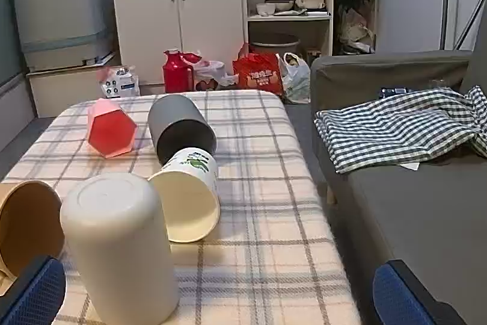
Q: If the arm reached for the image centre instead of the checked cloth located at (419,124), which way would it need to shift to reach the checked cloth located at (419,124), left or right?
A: right
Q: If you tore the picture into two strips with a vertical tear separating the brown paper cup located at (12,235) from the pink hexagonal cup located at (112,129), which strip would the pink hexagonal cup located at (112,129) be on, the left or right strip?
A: right
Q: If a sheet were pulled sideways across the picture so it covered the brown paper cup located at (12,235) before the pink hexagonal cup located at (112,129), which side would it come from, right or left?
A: left
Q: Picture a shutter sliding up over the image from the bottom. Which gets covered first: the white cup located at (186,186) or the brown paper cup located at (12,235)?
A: the brown paper cup
